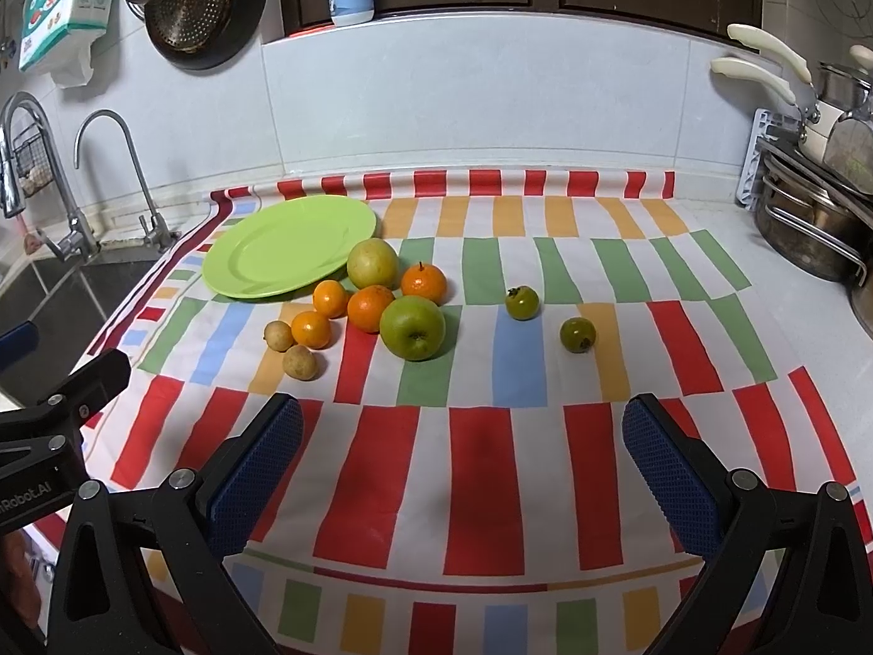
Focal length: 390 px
Test: the green apple at (414, 329) width greater than 10 centimeters? Answer: No
Which one is farther, camera-wise: the green apple at (414, 329) or the green plate? Answer: The green plate
